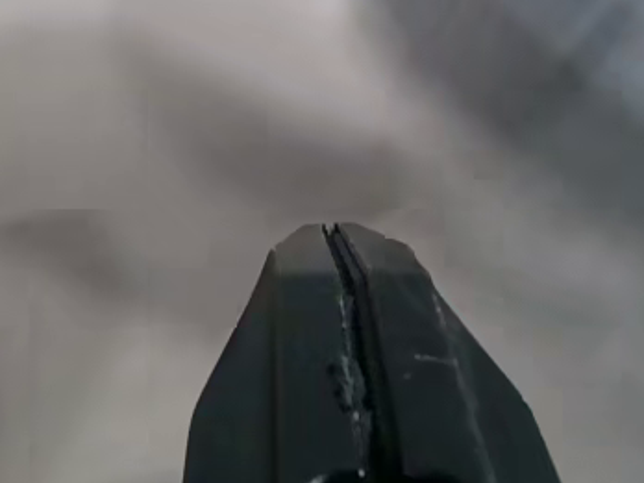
What's the camera depth reading for pixel x=324, y=298, in centimetres? Answer in a sentence.
Answer:
I'd say 7.5 centimeters.
Quick check: how far is pixel x=448, y=361 from pixel x=348, y=298, in centimetres? Tell me briefly.
Answer:
roughly 1.2 centimeters
From this vantage point, how far off is pixel x=258, y=424, in centimetres? Tell me briefly.
Answer:
Approximately 6.4 centimeters.
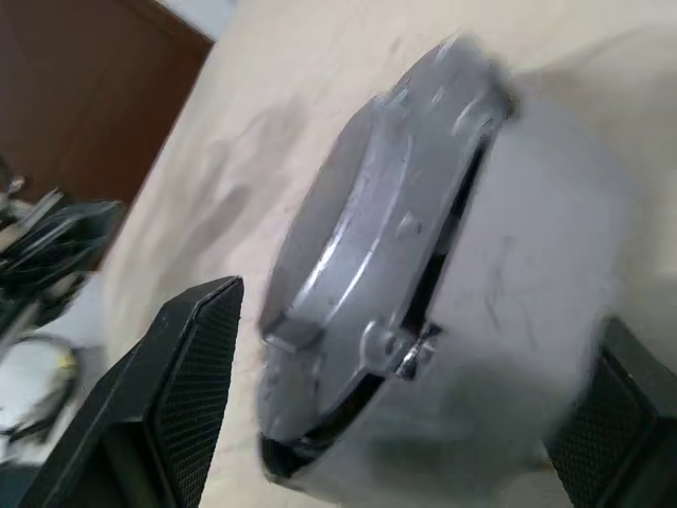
What's the camera depth reading for pixel x=332, y=276, in centimetres? Answer in a sentence.
Answer:
I'd say 7.5 centimeters.
Quick check: how far is pixel x=455, y=177 from pixel x=332, y=276, in centimetres? Tell me briefly.
Answer:
roughly 2.7 centimeters
From this vantage point, how far off is pixel x=304, y=336, in centimetres? Tell me briefly.
Answer:
Approximately 8.0 centimeters.
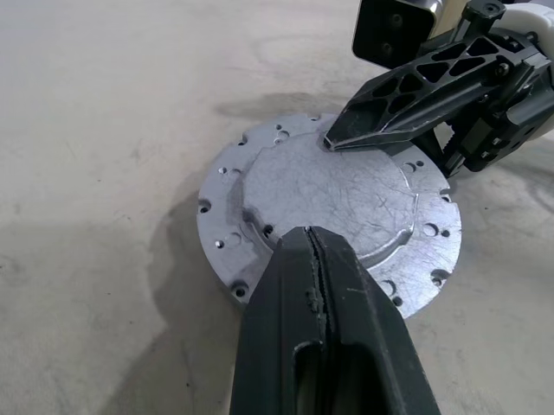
What's the camera depth reading for pixel x=155, y=160, in centimetres? Answer in a sentence.
Answer:
I'd say 18.3 centimeters.
Quick check: how far is pixel x=333, y=225 from pixel x=493, y=236, in centimetres? Tell me briefly.
Answer:
roughly 12.0 centimeters
From this vantage point, how far off is pixel x=157, y=140, in centimetres? Tell me briefly.
Answer:
Approximately 19.3 centimeters.
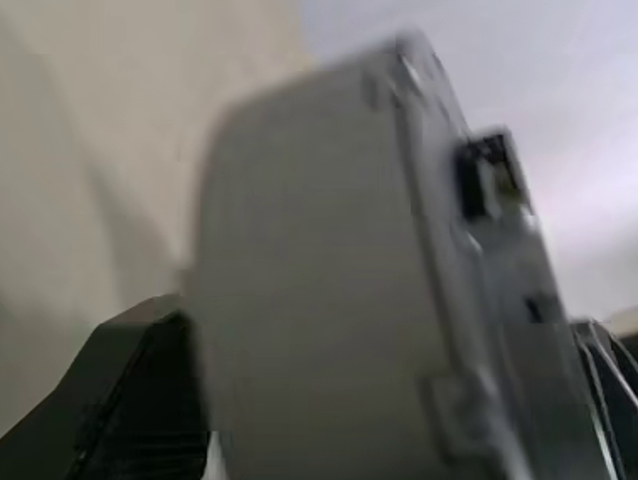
What's the camera depth reading for pixel x=453, y=182, in centimetres? Answer in a sentence.
Answer:
I'd say 7.2 centimeters.
Quick check: how far is pixel x=233, y=364 from pixel x=337, y=354, in centimetres? Tell me briefly.
Answer:
roughly 1.0 centimeters
From this vantage point, how far off is pixel x=337, y=354, in centimetres? Tell me briefly.
Answer:
Approximately 6.1 centimeters.
